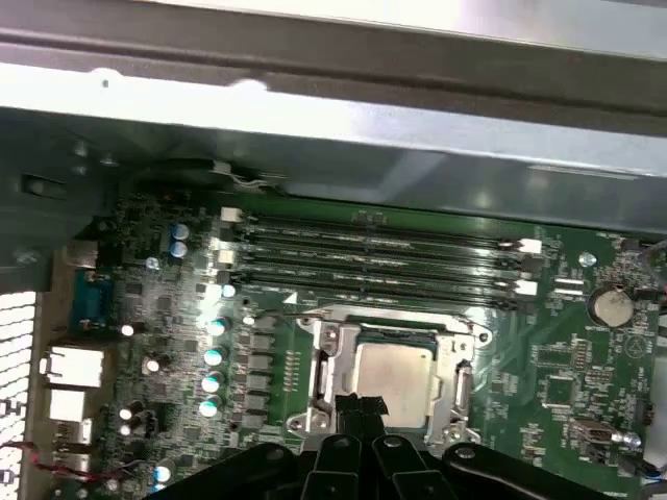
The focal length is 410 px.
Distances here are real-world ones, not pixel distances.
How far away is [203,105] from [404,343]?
17.1cm

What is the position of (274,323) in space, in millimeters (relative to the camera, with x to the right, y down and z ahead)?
(-31, 35, 215)

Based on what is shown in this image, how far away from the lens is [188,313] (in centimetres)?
21.5

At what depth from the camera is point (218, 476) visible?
0.09 m

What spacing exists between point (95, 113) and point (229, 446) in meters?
0.20

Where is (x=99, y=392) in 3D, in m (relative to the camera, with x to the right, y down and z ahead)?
(-0.114, 0.067, 0.199)

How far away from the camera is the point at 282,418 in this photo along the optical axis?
0.22m

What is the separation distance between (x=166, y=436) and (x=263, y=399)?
5.7 cm

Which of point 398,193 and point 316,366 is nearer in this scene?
point 398,193

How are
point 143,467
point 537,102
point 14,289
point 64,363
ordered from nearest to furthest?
point 537,102 → point 14,289 → point 64,363 → point 143,467

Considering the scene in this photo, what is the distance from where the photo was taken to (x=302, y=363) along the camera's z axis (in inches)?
8.53

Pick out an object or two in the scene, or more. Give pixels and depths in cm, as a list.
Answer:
- cpu cover (326,359): 21.4 cm

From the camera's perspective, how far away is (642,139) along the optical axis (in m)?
0.07

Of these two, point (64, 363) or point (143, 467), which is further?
point (143, 467)

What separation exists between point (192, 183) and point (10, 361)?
10.8cm

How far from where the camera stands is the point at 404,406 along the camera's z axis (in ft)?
0.69

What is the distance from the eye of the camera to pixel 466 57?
66 mm

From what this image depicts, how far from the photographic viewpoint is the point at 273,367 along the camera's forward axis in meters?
0.22
